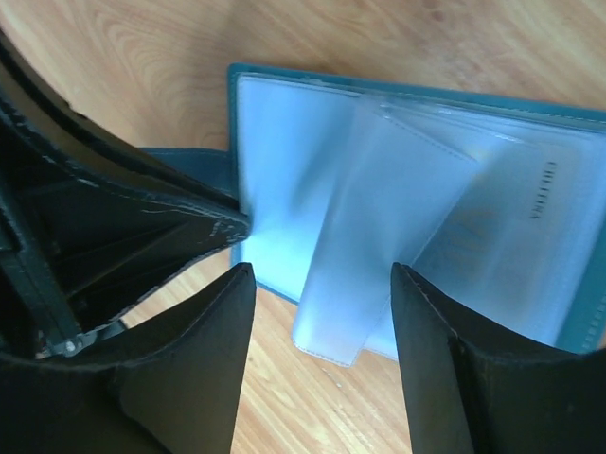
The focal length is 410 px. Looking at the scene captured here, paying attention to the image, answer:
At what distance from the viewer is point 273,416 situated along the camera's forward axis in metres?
0.232

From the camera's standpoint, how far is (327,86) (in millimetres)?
151

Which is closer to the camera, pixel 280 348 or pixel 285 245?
pixel 285 245

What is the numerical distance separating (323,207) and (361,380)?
8.6 centimetres

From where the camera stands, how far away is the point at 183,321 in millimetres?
92

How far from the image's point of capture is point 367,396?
19.0 centimetres

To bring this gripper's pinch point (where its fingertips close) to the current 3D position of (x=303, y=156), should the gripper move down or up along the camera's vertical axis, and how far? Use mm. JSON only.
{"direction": "up", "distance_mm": 45}

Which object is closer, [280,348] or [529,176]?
[529,176]

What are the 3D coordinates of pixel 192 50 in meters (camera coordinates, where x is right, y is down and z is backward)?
(-0.052, -0.083, -0.193)

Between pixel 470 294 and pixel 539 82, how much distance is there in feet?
0.235

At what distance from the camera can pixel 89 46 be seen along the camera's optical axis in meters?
0.234

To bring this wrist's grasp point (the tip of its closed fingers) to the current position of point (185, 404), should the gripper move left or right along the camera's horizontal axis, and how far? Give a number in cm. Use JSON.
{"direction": "left", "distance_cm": 2.3}

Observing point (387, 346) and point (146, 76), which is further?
point (146, 76)

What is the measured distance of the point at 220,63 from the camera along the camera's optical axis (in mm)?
186

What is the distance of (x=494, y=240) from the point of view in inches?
5.09

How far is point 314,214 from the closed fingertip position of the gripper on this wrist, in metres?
0.029

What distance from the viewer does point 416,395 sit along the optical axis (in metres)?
0.105

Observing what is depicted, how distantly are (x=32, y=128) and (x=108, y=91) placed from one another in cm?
15.4

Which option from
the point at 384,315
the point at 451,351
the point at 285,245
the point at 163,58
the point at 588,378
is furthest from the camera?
the point at 163,58

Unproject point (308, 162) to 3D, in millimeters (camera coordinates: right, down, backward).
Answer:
(2, -26, -162)

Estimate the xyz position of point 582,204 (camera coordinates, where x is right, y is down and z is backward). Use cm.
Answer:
(8.3, -0.7, -11.6)

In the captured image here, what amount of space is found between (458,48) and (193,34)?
0.401 feet

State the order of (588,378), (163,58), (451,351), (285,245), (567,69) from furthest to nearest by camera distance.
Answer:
(163,58) → (285,245) → (567,69) → (451,351) → (588,378)

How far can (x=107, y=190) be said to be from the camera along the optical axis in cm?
12.4

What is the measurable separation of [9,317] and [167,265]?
2.25 inches

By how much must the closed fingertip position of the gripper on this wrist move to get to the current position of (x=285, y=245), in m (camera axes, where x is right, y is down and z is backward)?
(-0.009, -0.009, -0.033)

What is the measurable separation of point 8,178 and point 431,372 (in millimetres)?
114
